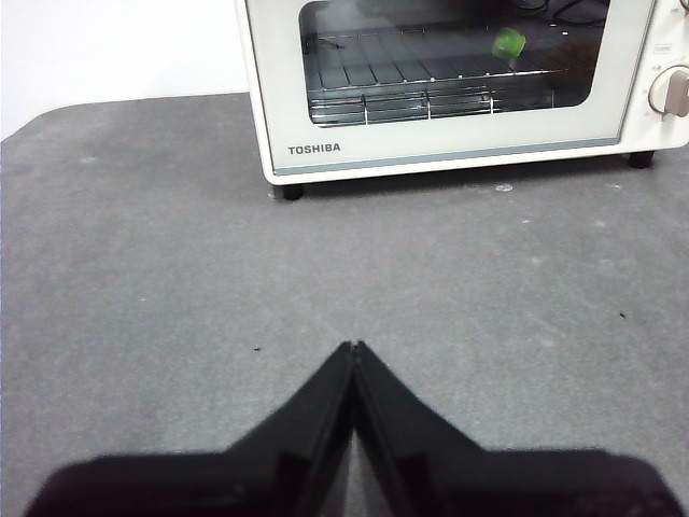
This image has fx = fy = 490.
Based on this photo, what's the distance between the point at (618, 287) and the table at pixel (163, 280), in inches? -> ~12.1 inches
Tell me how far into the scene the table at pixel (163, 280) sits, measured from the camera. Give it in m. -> ~0.348 metres
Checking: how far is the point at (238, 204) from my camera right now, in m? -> ~0.436 metres
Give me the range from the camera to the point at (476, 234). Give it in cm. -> ~37.5 centimetres
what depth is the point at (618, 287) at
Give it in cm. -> ~31.5 centimetres
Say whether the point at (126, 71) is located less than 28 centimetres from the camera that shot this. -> no
